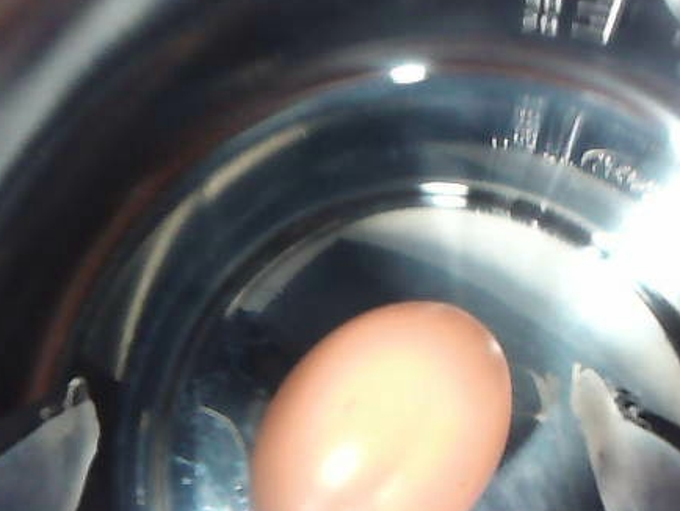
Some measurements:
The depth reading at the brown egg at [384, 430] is one hundred twenty-two millimetres.
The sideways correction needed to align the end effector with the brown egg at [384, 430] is seven millimetres right.
